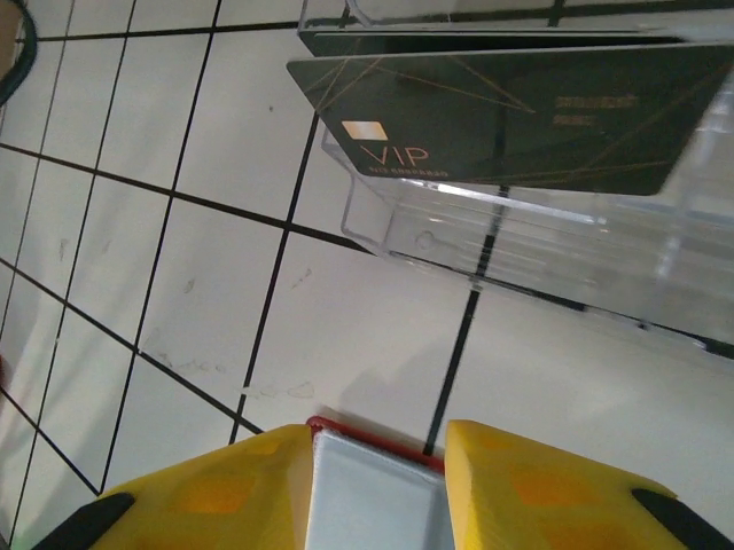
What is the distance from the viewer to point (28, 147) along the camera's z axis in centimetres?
39.6

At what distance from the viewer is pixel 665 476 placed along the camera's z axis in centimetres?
13.1

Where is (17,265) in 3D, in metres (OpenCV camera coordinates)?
(-0.301, -0.013, 0.387)

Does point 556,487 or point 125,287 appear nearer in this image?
point 556,487

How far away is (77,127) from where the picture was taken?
34.8 cm

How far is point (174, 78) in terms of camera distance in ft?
0.93

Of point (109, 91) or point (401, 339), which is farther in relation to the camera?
point (109, 91)

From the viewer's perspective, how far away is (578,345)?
147mm

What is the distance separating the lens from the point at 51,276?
0.35 metres

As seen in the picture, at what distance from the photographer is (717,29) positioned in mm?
129

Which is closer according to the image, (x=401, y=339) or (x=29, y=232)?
(x=401, y=339)

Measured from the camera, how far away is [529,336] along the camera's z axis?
0.509 feet

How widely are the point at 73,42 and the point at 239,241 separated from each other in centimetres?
27.4

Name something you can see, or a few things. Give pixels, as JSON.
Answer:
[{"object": "clear tray", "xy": [551, 246]}]

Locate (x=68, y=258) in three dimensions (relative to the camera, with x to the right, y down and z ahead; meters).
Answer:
(-0.225, -0.016, 0.338)

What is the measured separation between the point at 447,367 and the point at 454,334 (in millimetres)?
13

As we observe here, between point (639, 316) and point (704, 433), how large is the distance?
0.119 feet

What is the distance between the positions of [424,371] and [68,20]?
42.0 cm
